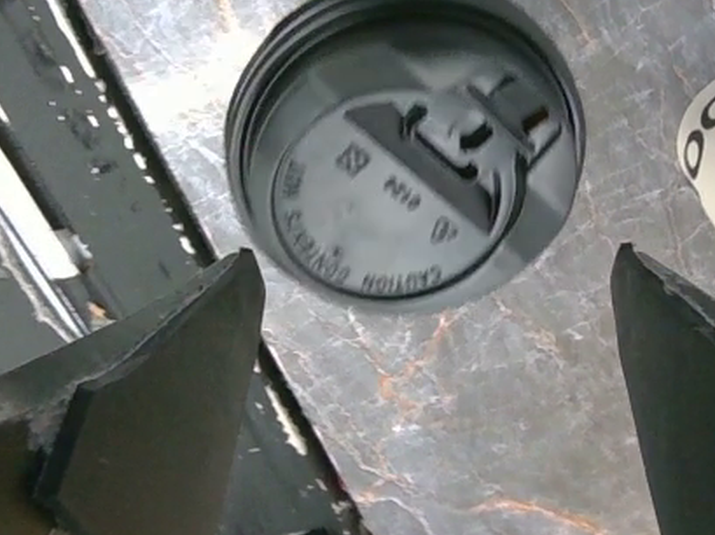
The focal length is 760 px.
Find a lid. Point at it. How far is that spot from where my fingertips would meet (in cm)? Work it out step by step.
Where the fingertips would meet: at (435, 268), depth ~ 15.0 cm
Lid: at (406, 163), depth ~ 17.6 cm
Forward = object depth - fingertip depth = 17.6 - 15.0 = 2.6 cm
Right of the fingertips ~ -0.7 cm
Down from the fingertips ~ -2.1 cm
Total distance = sqrt(forward**2 + right**2 + down**2) = sqrt(2.6**2 + (-0.7)**2 + (-2.1)**2) = 3.4 cm
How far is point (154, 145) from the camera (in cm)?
30.0
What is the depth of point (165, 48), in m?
0.28
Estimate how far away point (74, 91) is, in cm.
28.4
